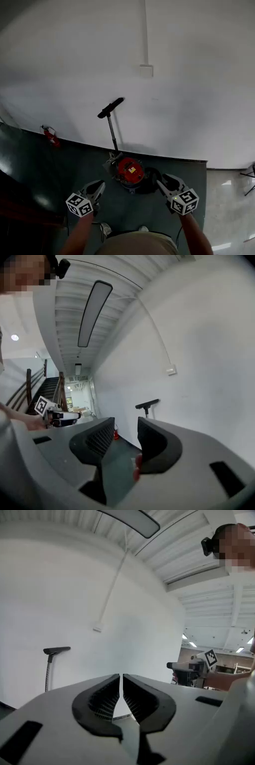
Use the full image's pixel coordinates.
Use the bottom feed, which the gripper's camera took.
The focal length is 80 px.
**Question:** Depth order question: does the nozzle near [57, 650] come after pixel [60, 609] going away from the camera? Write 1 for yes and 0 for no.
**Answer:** 0

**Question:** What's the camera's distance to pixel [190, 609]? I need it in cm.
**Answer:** around 190.3 centimetres

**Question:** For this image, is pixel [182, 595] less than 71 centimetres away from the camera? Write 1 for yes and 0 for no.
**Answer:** 0

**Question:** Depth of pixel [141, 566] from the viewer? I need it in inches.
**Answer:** around 42.1 inches

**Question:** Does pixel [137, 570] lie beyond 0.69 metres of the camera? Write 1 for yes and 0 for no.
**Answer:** 1

